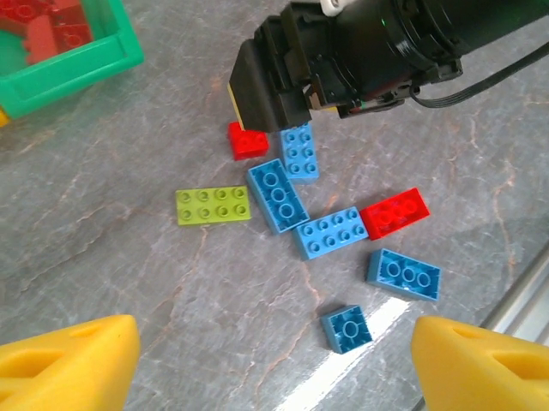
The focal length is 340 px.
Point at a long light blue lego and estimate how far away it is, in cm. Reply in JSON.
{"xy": [317, 237], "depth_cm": 30.5}
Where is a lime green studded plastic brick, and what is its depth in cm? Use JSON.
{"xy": [221, 205], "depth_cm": 30.3}
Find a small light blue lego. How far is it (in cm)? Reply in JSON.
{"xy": [414, 278], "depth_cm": 31.5}
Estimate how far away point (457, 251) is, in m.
0.356
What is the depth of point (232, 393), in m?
0.271
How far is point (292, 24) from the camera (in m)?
0.188
